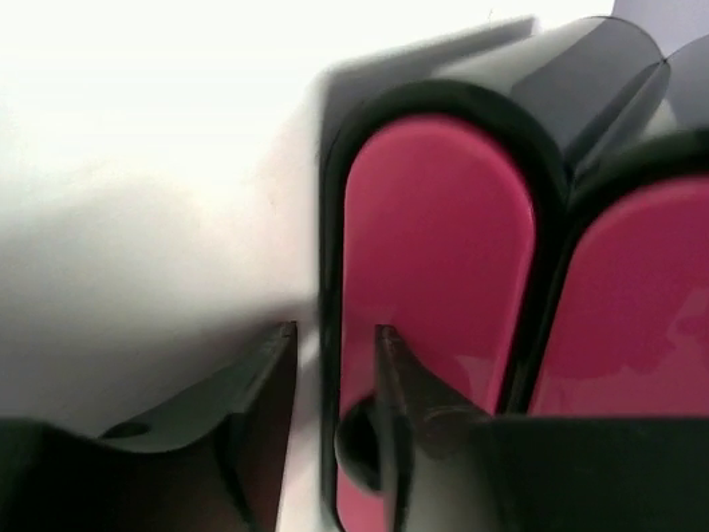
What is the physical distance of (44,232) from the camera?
79 mm

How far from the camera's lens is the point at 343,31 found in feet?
0.417

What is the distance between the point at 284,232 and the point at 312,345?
0.147 ft

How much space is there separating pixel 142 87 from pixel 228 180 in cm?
2.8

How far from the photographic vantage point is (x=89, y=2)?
7.5 cm

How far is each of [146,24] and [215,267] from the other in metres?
0.049

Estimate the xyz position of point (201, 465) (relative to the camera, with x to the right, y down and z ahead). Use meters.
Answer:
(-0.017, 0.023, 0.059)

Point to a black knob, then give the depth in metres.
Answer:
(355, 448), 0.155 metres

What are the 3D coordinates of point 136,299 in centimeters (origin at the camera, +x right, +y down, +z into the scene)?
(-4.1, 0.6, 9.8)

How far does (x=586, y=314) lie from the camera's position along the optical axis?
0.381ft

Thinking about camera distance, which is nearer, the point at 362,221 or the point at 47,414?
the point at 47,414

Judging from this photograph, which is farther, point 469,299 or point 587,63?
point 587,63

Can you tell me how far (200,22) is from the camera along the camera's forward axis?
0.301 ft

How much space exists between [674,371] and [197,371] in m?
0.105

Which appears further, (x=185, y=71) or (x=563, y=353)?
(x=563, y=353)

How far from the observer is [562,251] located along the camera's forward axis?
4.55 inches

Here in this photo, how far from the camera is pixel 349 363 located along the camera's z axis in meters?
0.153

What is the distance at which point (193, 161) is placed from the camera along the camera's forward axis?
0.329 feet
